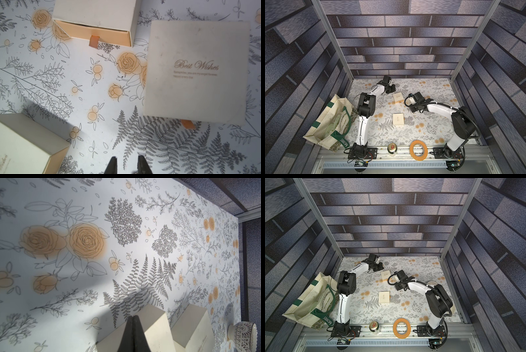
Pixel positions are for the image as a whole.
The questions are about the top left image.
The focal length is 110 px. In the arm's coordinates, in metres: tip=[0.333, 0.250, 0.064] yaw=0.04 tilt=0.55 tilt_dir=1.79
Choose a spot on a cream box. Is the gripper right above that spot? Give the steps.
Cream box: at (8, 154)
Spot straight below the gripper: (131, 144)
Offset right in the picture: about -0.135 m
Offset up in the picture: about -0.005 m
Picture right, in the arm's axes = (cos(yaw), sin(yaw)) = (cos(0.04), sin(0.04)) = (0.999, 0.040)
Picture up, in the arm's axes = (-sin(yaw), cos(yaw)) = (-0.040, 0.999)
Move = offset right * picture right + offset up * picture up = -0.135 * (0.999, 0.040) + (-0.005) * (-0.040, 0.999) = (-0.135, -0.010) m
New position = tip + move = (0.333, 0.250) + (-0.135, -0.010) = (0.198, 0.240) m
Distance to move = sqrt((-0.135)^2 + (-0.010)^2) = 0.135 m
Lined up (within 0.02 m)? 0.135 >= 0.02, so no
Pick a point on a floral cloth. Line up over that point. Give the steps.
Floral cloth: at (86, 81)
Spot straight below the gripper: (131, 144)
Offset right in the picture: about -0.062 m
Offset up in the picture: about 0.078 m
Picture right, in the arm's axes = (cos(yaw), sin(yaw)) = (cos(0.04), sin(0.04)) = (0.999, 0.040)
Picture up, in the arm's axes = (-sin(yaw), cos(yaw)) = (-0.040, 0.999)
Move = offset right * picture right + offset up * picture up = -0.062 * (0.999, 0.040) + 0.078 * (-0.040, 0.999) = (-0.065, 0.075) m
New position = tip + move = (0.333, 0.250) + (-0.065, 0.075) = (0.268, 0.325) m
Distance to move = sqrt((-0.065)^2 + 0.075^2) = 0.099 m
Lined up to begin with (within 0.02 m)? 0.099 >= 0.02, so no
